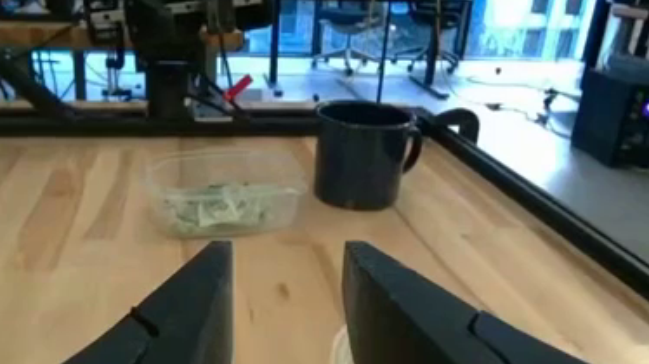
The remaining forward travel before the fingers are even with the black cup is 16.1 inches.
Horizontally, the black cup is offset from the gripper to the right.
